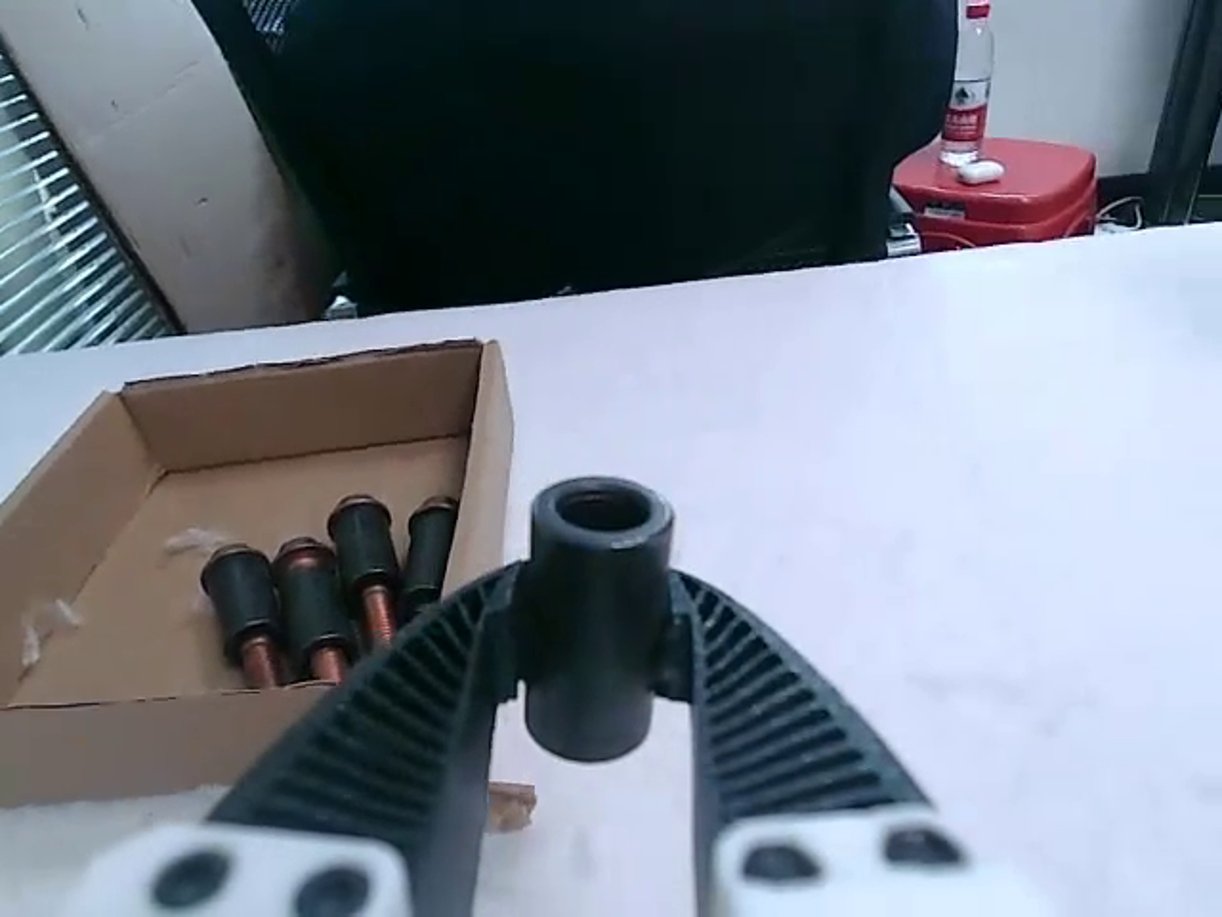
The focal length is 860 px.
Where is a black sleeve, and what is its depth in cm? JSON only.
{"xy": [598, 554], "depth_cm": 11.2}
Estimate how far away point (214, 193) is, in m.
1.264
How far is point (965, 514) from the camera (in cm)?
27.4
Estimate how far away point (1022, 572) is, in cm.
25.2
